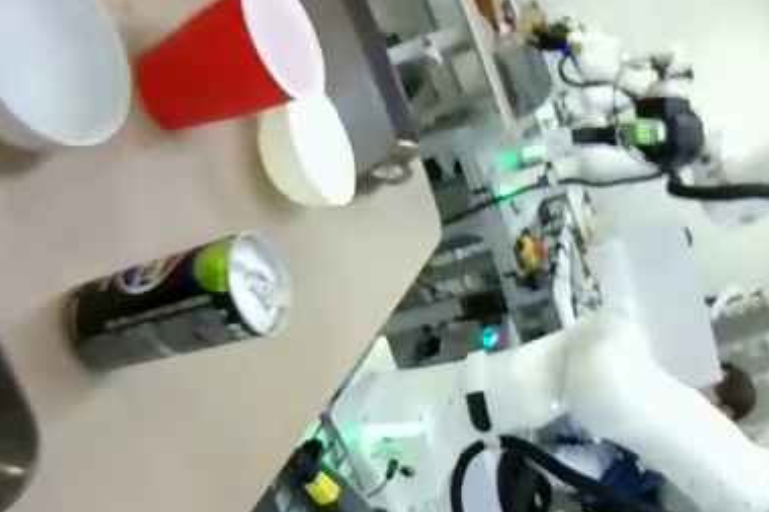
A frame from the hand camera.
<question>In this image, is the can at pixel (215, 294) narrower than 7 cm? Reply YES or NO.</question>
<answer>YES.</answer>
